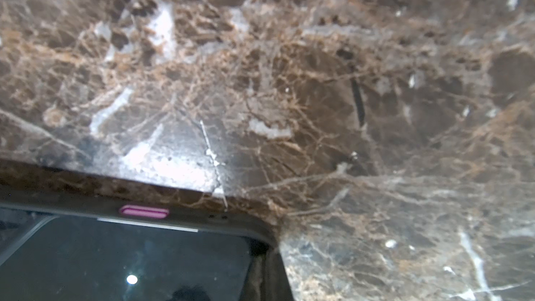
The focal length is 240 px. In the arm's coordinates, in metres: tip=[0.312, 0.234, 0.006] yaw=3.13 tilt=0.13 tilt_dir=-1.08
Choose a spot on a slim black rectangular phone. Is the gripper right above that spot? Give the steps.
Slim black rectangular phone: pixel (47, 266)
Spot straight below the gripper: (264, 244)
Gap right in the image: about -0.094 m
Gap up in the image: about -0.009 m
Image right, in the arm's axes = (cos(yaw), sin(yaw)) = (cos(3.13), sin(3.13)) = (-1.000, 0.012)
Image up, in the arm's axes = (-sin(yaw), cos(yaw)) = (-0.012, -1.000)
Move = gap right * image right + gap up * image up = -0.094 * (-1.000, 0.012) + (-0.009) * (-0.012, -1.000) = (0.094, 0.008) m
Target = tip + move = (0.312, 0.234) + (0.094, 0.008) = (0.406, 0.242) m
Length of the move = sqrt(0.094^2 + 0.008^2) = 0.094 m
Lined up (within 0.02 m)? 0.094 >= 0.02, so no
